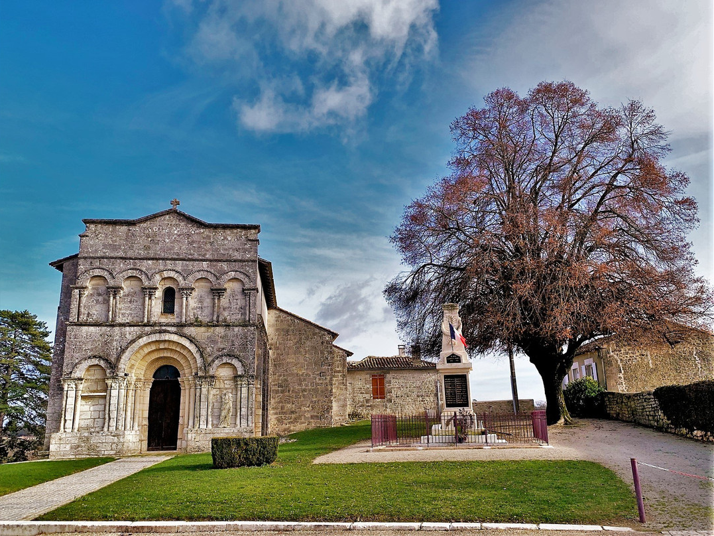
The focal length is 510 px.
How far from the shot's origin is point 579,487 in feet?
32.4

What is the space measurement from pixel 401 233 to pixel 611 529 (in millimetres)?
15631

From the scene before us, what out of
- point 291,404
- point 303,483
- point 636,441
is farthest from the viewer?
point 291,404

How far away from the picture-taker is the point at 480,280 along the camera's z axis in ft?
64.4

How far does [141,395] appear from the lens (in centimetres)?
2101

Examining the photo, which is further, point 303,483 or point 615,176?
point 615,176

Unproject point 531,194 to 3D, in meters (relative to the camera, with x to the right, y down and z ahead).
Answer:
(7.33, -3.08, 21.43)

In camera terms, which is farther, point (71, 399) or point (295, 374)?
point (295, 374)

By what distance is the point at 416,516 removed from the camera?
27.5ft

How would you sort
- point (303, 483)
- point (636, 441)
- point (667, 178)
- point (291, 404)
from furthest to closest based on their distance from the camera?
point (291, 404), point (667, 178), point (636, 441), point (303, 483)

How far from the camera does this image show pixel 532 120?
22.3 m

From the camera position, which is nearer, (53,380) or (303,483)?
(303,483)

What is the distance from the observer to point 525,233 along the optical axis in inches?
766

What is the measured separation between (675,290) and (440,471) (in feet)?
41.2

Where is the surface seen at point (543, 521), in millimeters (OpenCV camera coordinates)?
(2962, 4008, 8072)

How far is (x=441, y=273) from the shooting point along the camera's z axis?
2160 cm

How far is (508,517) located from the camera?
8.16 metres

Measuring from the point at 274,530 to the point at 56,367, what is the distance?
17231 millimetres

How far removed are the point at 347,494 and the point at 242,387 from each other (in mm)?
12074

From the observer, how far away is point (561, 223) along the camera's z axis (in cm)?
1858

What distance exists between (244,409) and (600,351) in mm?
20969

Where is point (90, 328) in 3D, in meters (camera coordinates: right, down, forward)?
(-10.92, 2.49, 20.87)

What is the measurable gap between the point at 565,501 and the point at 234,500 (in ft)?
19.8
